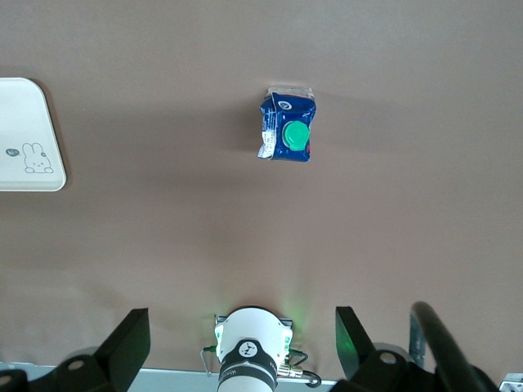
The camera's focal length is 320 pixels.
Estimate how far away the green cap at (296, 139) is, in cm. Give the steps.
Actual span ≈ 3.5 cm
Edge pixels: (296, 121), (296, 150)
Span in the image = 150 - 121 = 29 px
Distance = focal length * actual span / span in the image = 320 * 3.5 / 29 = 38.6 cm
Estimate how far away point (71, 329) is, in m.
0.82
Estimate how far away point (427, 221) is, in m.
0.63
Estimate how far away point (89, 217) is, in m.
0.68
